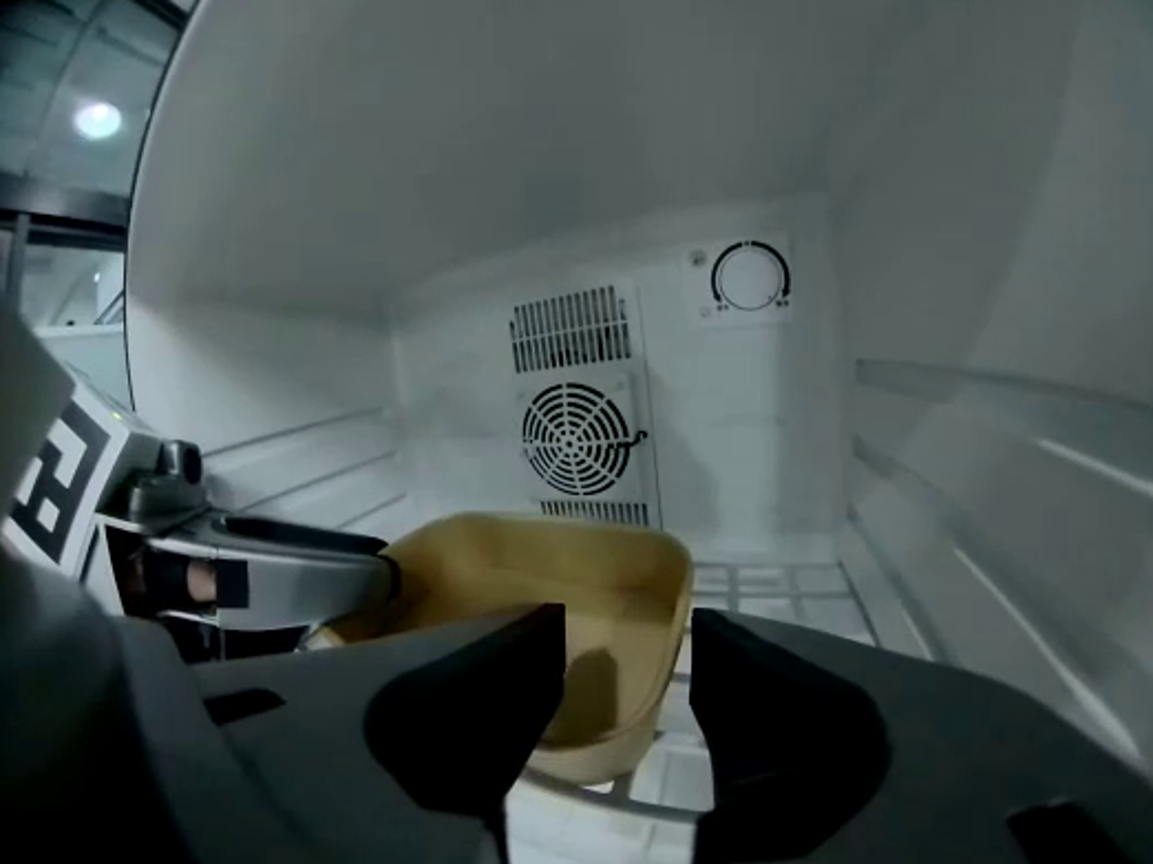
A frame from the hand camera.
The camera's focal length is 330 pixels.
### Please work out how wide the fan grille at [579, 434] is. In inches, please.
3.2in

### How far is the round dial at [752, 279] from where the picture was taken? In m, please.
0.176m

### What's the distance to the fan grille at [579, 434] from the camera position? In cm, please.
22.0cm

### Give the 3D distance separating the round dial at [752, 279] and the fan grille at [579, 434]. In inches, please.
5.7in

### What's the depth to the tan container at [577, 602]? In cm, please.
14.8cm

